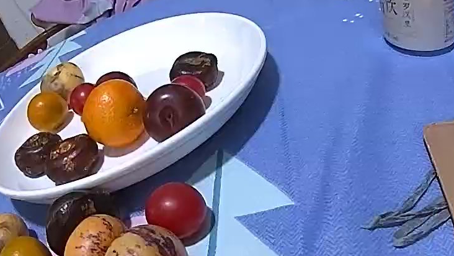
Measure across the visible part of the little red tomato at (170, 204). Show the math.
True span ≈ 3.1 cm
Opposite edges: (150, 195), (204, 221)
Span in pixels = sqrt((204 - 150)^2 + (221 - 195)^2) = 60 px
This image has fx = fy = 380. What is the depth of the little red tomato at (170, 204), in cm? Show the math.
Distance = focal length * true span / span in pixels = 380 * 3.1 / 60 = 19.6 cm
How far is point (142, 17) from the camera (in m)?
0.50
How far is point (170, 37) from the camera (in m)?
0.37
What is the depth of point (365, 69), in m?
0.27
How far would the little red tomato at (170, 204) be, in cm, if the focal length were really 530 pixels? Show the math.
Distance = focal length * true span / span in pixels = 530 * 3.1 / 60 = 27.4 cm
